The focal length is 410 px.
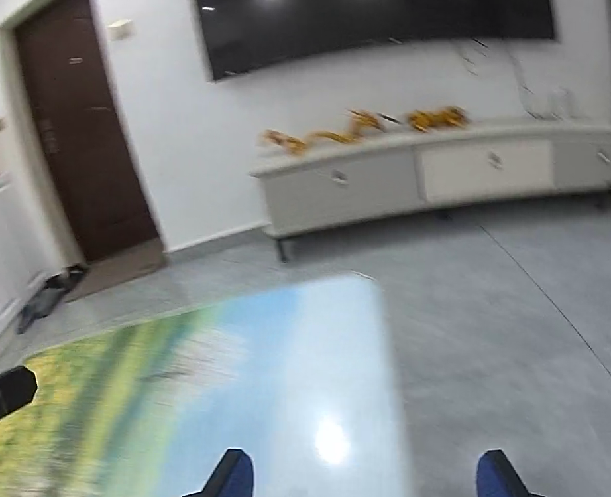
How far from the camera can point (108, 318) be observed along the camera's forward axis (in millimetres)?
1777

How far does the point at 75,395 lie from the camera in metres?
0.415

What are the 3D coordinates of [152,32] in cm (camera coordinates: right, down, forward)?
(-72.4, -104.0, 162.3)

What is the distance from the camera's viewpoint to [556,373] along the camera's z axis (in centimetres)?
82.5

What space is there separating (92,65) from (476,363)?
106.05 inches

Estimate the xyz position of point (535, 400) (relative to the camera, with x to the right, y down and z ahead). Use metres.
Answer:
(0.521, 0.325, 0.770)

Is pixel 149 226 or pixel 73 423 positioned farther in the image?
pixel 149 226

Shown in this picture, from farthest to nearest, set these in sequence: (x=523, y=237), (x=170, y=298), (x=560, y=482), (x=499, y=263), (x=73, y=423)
(x=170, y=298) > (x=523, y=237) > (x=499, y=263) > (x=560, y=482) > (x=73, y=423)

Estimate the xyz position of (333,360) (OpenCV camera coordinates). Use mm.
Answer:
(24, 98, 348)

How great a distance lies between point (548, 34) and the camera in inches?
58.88

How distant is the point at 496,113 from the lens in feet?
5.710

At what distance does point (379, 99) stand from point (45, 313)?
2167mm

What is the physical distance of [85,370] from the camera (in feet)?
1.507

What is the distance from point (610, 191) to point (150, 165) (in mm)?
2362

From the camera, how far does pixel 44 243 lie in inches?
95.07

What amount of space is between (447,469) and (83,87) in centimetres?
281.6

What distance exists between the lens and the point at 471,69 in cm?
166.6

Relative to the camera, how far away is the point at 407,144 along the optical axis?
1550 mm

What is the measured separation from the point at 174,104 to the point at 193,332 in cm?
159.7

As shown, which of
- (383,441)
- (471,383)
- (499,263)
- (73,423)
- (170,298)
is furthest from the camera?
(170,298)

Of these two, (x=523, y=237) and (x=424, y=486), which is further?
(x=523, y=237)

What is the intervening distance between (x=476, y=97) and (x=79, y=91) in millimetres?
2332

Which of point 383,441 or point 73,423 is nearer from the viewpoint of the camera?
point 383,441
